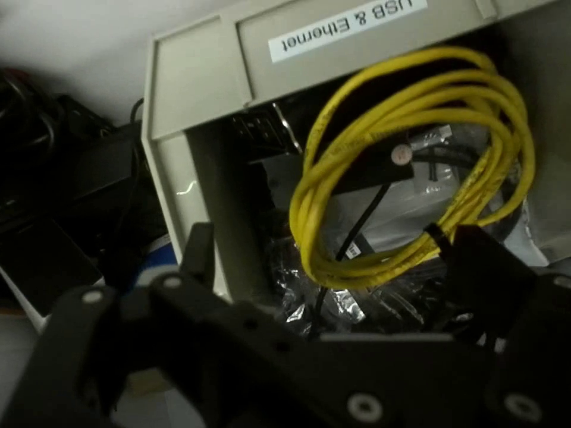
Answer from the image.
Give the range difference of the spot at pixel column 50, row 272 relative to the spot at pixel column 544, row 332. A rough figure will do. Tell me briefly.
Around 191 mm, I think.
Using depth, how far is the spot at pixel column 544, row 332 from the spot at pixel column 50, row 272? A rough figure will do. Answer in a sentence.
They're about 285 mm apart.
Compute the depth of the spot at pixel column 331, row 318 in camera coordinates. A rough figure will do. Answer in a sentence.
I'd say 320 mm.
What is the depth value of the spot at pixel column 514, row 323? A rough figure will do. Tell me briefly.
Somewhere near 96 mm.
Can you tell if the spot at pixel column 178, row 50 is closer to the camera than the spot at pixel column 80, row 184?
yep
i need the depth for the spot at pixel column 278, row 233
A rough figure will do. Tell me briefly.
Roughly 312 mm.
